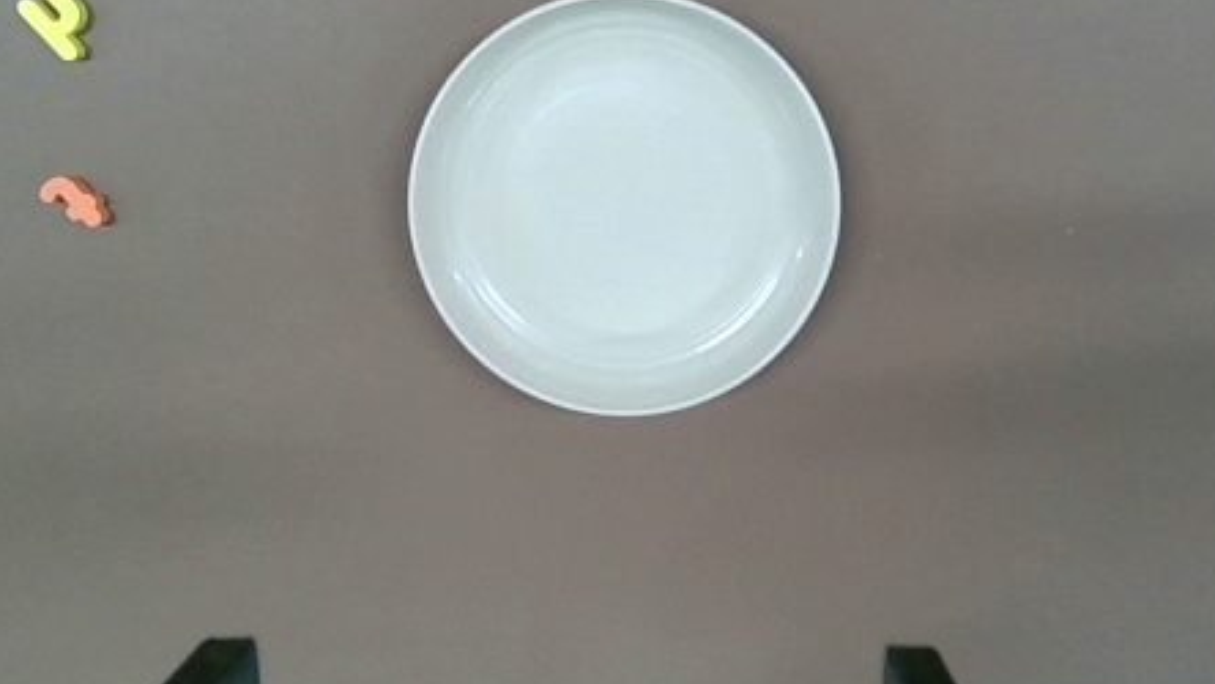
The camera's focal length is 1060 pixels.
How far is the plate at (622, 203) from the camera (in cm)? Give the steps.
Physical span ≈ 19.8 cm
Edges: (409, 203), (838, 203)
Span in pixels = 838 − 409 = 429 px
Depth = focal length × physical span / span in pixels = 1060 × 19.8 / 429 = 48.9 cm
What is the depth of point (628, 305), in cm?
51.9
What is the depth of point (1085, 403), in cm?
53.2
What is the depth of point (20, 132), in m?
0.51
